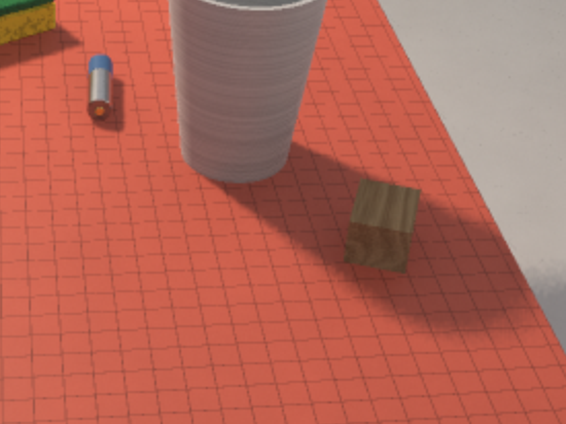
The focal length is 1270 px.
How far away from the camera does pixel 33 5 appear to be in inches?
29.89

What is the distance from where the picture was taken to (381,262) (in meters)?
0.62

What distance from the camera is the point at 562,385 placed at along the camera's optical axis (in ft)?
1.87

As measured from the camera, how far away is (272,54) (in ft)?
2.02

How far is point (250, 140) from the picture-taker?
651mm

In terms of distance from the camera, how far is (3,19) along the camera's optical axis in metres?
0.75

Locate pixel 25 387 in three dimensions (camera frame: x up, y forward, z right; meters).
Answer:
(-0.074, 0.538, -0.109)

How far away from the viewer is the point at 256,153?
65.8 cm

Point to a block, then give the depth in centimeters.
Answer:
[381,225], 61.0 centimeters

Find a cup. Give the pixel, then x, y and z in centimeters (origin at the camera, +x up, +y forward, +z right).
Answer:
(241, 48), at (7.9, 60.9, -2.0)

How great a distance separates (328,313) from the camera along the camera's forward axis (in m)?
0.59
